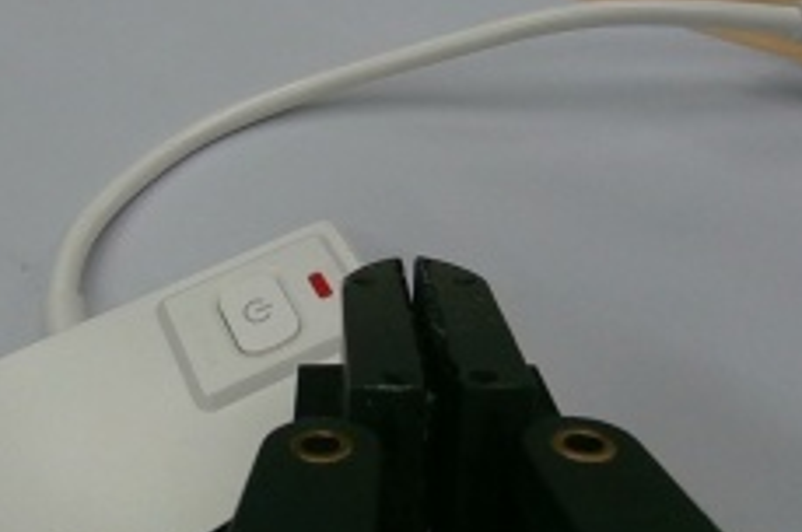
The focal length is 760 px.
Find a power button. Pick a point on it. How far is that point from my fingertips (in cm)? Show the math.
Where the fingertips would meet: pixel (401, 331), depth ≈ 11.2 cm
Power button: pixel (257, 313), depth ≈ 15.1 cm
Forward = object depth - fingertip depth = 15.1 - 11.2 = 3.9 cm
Right of the fingertips ≈ -2.5 cm
Down from the fingertips ≈ -0.1 cm
Total distance = √(forward² + right² + down²) = √(3.9² + (-2.5)² + (-0.1)²) = 4.6 cm
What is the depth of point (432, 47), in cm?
21.0
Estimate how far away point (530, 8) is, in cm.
24.7
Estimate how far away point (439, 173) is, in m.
0.207
